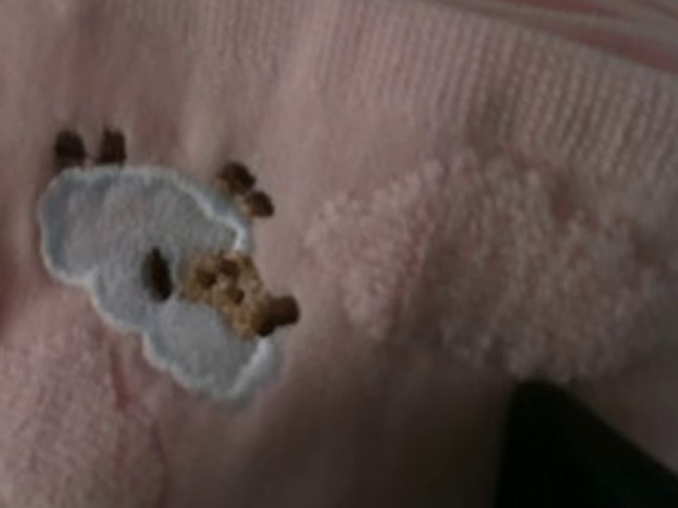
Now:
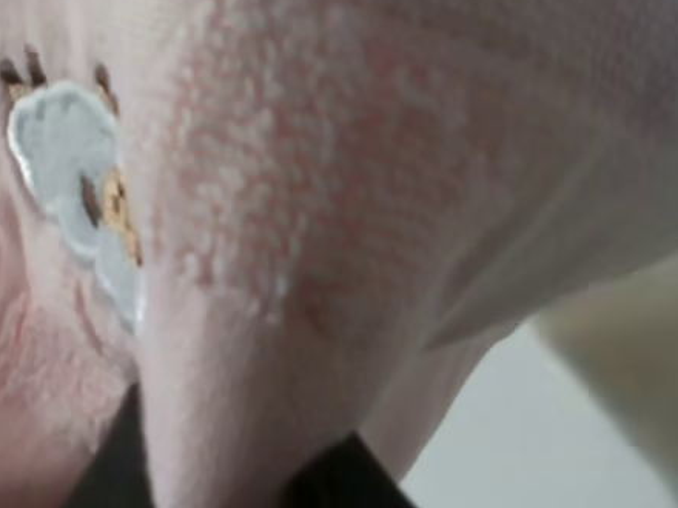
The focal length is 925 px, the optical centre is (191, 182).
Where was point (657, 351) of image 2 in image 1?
out of view
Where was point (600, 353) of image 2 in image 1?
out of view
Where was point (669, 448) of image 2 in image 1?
out of view
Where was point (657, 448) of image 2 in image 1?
out of view
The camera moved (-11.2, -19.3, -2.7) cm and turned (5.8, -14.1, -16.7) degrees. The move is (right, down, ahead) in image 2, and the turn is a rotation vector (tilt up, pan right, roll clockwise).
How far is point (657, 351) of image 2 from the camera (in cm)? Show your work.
Match in image 1: out of view, so can't triangulate
Estimated depth ~ 25.9 cm
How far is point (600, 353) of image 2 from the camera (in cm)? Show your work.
Match in image 1: out of view, so can't triangulate
Estimated depth ~ 27.0 cm
